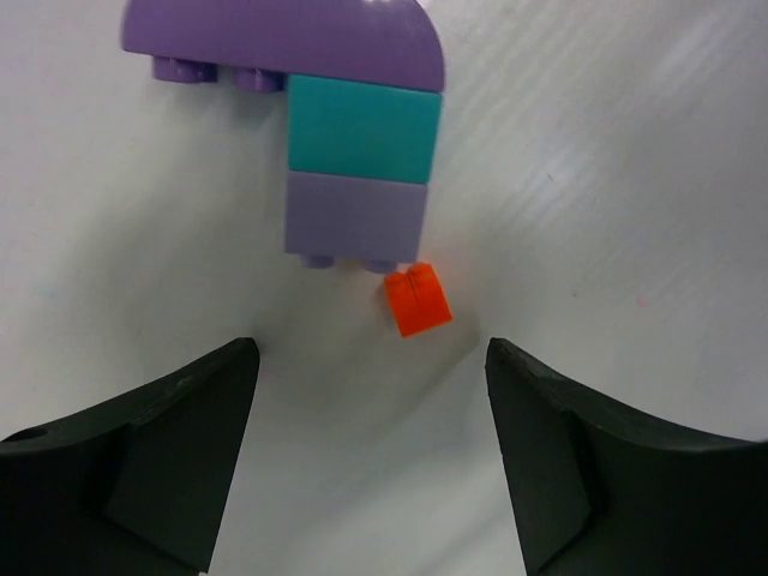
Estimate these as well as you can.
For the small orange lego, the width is 0.6 in.
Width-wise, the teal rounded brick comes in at 0.7 in.
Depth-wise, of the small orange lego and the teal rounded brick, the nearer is the teal rounded brick.
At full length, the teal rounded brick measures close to 1.2 in.
